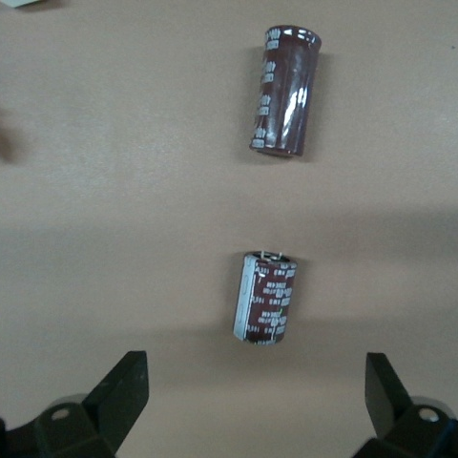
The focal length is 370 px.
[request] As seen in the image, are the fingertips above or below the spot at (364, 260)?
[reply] below
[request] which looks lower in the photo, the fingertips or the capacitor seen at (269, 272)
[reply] the fingertips
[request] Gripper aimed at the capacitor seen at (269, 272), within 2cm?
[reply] nope
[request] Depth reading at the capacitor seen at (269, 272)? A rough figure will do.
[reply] 19cm
